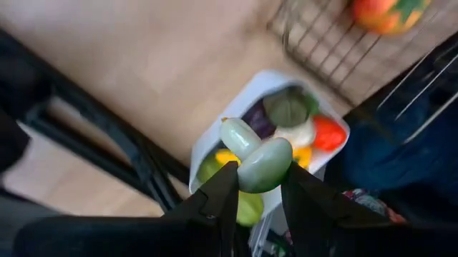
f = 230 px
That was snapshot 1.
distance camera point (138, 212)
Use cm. 40.5
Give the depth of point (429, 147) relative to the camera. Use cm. 54.4
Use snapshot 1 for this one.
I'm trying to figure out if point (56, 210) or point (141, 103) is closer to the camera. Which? point (141, 103)
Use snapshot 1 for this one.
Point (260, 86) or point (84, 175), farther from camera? point (84, 175)
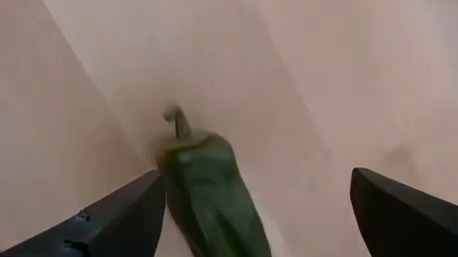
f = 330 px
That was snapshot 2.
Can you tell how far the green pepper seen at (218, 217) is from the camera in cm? 15.4
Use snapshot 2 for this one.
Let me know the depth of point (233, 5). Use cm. 17.6
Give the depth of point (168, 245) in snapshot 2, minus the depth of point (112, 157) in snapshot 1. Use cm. -14.1
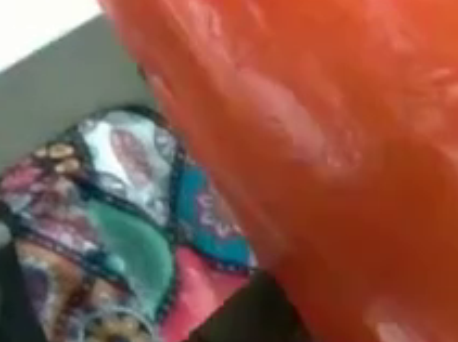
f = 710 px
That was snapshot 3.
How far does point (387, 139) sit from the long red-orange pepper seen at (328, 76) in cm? 0.9
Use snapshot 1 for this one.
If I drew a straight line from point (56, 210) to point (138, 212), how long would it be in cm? 12.4
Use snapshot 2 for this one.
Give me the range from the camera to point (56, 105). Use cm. 16.4
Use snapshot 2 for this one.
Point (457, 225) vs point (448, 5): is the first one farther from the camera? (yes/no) No.
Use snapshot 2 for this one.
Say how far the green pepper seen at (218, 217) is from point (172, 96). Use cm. 6.8
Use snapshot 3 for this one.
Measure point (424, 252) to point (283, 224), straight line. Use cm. 1.5
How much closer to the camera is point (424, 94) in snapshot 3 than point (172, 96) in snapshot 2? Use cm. 10.7
